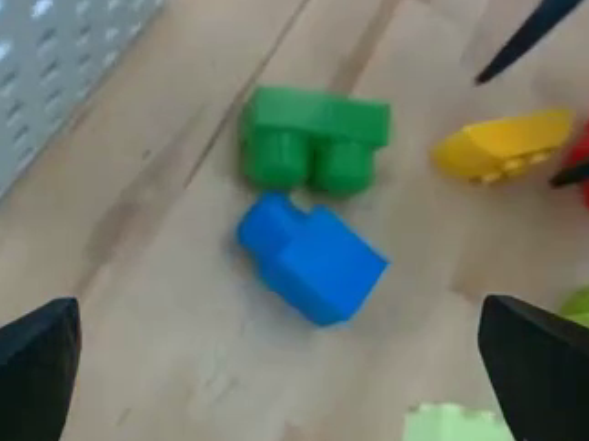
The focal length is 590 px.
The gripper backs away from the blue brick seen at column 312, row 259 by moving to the left.
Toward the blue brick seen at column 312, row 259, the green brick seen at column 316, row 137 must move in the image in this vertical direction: down.
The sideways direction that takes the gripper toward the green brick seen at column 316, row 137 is right.
